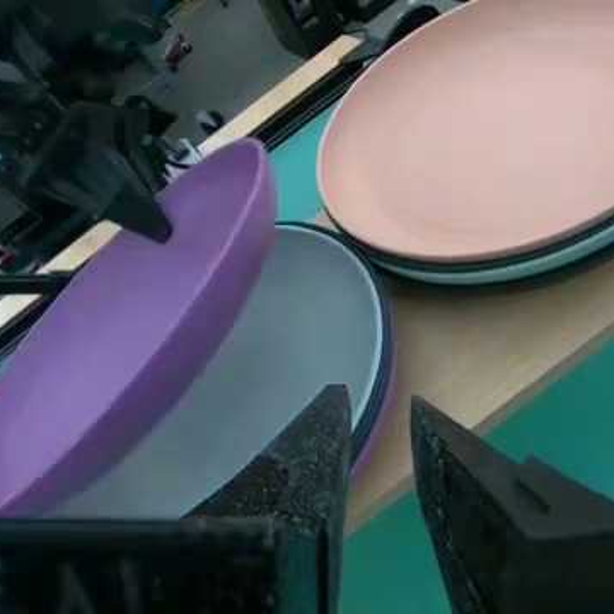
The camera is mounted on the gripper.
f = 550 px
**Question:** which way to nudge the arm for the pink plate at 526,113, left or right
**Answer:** Right

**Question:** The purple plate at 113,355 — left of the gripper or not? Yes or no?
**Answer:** Yes

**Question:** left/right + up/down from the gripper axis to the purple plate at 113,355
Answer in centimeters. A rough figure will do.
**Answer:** Left 13 cm and down 8 cm

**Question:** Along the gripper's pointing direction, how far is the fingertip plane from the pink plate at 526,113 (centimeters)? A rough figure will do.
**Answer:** Approx. 21 cm

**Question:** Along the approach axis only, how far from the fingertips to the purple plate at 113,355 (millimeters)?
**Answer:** Approx. 188 mm

